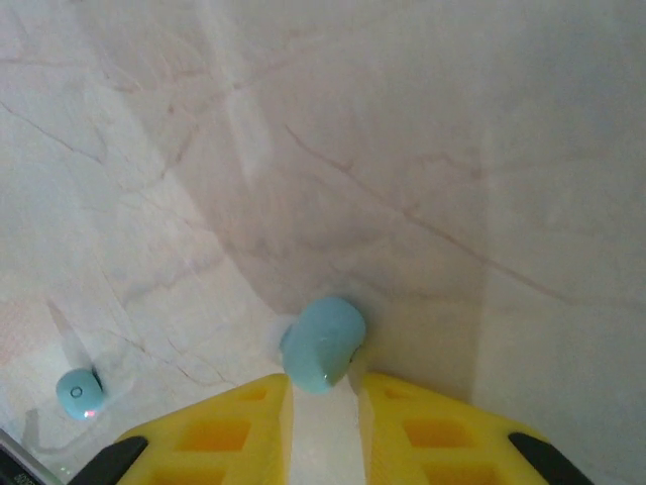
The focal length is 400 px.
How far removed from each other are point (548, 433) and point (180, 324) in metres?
0.10

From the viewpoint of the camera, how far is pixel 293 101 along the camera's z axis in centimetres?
7.9

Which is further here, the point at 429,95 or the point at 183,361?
the point at 183,361

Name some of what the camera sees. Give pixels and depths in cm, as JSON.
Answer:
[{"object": "table", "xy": [454, 152], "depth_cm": 6.6}]

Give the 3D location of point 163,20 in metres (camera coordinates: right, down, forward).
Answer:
(-0.035, -0.051, 0.090)

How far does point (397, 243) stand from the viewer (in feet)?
0.25

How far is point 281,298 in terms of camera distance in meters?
0.10

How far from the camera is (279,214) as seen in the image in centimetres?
9.0

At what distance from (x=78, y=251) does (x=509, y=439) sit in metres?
0.15

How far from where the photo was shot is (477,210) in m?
0.07

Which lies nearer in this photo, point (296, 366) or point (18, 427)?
point (296, 366)

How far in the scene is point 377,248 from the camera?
0.08 meters

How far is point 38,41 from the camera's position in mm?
117

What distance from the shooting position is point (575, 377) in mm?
67

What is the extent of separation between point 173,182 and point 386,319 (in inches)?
2.59

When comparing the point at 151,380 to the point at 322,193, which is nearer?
the point at 322,193

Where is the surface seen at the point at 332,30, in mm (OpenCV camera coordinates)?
(3, -38, 70)

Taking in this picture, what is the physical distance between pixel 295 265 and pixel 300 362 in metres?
0.02
